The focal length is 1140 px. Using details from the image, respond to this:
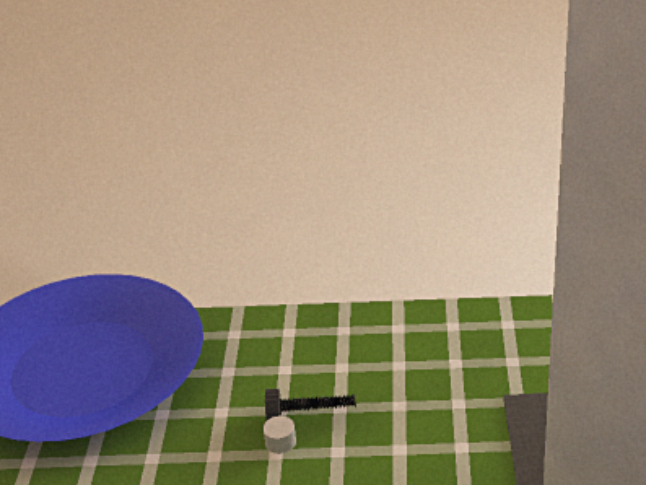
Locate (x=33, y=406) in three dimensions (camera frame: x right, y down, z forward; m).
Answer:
(-0.206, 0.117, 0.830)

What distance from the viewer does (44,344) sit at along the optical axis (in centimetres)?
88.5

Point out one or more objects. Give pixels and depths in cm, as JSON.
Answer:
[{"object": "plate", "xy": [75, 357], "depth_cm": 86.9}, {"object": "bolt", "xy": [301, 404], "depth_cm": 79.3}]

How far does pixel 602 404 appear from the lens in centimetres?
60.2

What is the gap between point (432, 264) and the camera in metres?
2.058

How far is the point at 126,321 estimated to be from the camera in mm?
897

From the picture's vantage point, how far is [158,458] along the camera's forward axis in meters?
0.783

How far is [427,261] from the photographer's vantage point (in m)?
2.067

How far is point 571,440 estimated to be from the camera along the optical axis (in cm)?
64.2

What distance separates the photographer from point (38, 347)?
2.895 ft
